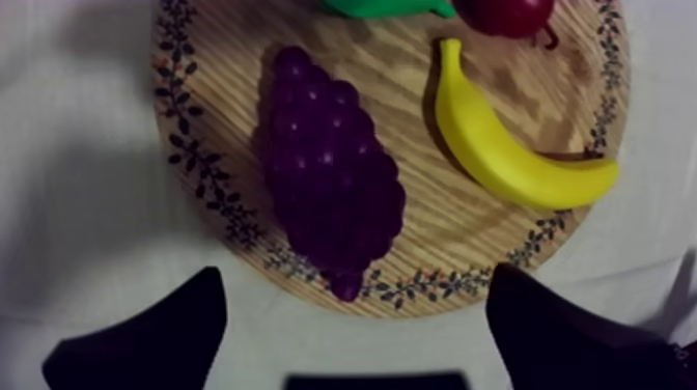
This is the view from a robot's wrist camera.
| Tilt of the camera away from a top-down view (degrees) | 19 degrees |
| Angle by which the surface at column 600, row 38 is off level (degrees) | 7 degrees |
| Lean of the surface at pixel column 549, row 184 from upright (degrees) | 79 degrees |
